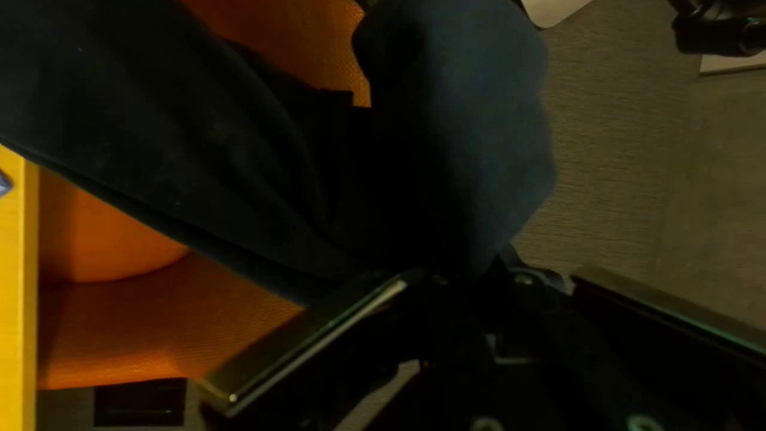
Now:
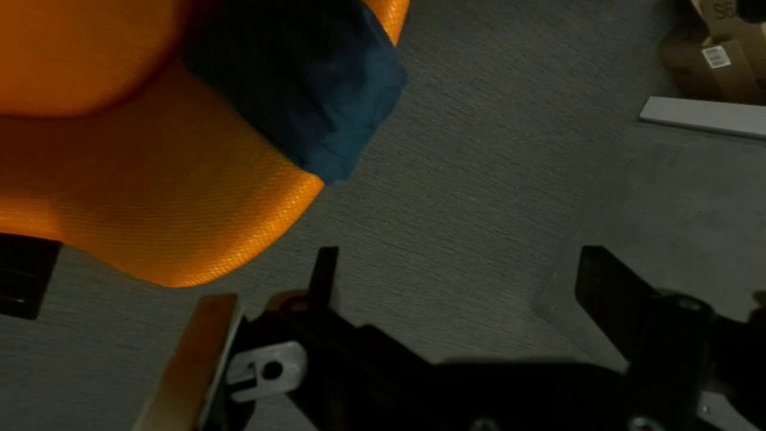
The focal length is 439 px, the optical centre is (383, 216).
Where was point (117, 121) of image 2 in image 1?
[201, 262]
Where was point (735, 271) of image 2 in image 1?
out of view
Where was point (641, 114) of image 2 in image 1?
[701, 69]
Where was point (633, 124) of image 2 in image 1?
[693, 82]
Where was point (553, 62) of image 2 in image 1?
[582, 54]
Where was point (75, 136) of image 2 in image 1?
[175, 284]
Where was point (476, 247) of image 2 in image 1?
[562, 256]
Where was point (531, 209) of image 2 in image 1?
[608, 202]
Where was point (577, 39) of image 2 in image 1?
[600, 22]
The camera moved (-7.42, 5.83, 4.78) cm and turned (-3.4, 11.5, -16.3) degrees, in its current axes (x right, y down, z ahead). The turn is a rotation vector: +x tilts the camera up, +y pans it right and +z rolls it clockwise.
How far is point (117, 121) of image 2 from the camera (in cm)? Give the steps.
Match in image 1: (201, 262)
Lens distortion: small
Corrected for the turn = (201, 262) rotated by (3.4, -11.5, 16.3) degrees = (85, 168)
Shift in y = 168 − 121 = 47 px
Pixels from centre = 168 − 216 = -48 px
Depth = (focal length × move down − pixels from centre × move ahead) / shift = (439 × 5.83 − (-48) × 4.78) / 47 = (2559.37 − (-229.44)) / 47 = 2788.81 / 47 = 59.3 cm
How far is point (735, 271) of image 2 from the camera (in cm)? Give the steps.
Match in image 1: out of view, so can't triangulate
Estimated depth ≈ 113.0 cm
